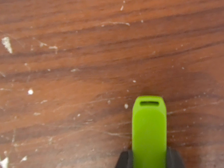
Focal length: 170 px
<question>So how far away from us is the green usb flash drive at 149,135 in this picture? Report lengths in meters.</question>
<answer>Approximately 0.088 m</answer>
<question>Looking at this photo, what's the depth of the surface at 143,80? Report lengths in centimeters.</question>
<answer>Approximately 10.2 cm</answer>
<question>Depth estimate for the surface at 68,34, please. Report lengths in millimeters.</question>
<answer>Approximately 110 mm</answer>
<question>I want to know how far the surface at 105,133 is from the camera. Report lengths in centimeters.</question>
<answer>Approximately 10.9 cm</answer>
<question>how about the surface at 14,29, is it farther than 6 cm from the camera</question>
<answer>Yes</answer>
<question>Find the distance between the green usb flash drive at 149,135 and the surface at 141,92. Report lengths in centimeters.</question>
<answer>Approximately 2.4 cm</answer>
